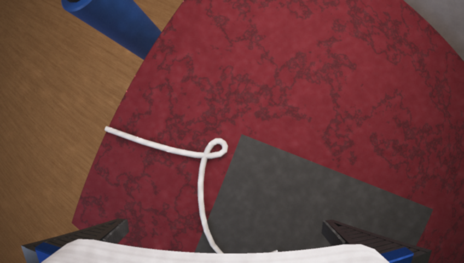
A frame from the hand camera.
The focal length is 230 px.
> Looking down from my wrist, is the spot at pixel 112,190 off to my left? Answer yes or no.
yes
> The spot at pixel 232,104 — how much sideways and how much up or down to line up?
right: 0.2 in, up: 3.0 in
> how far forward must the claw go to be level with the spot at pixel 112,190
around 6.8 in
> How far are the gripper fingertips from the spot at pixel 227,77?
around 7.8 in
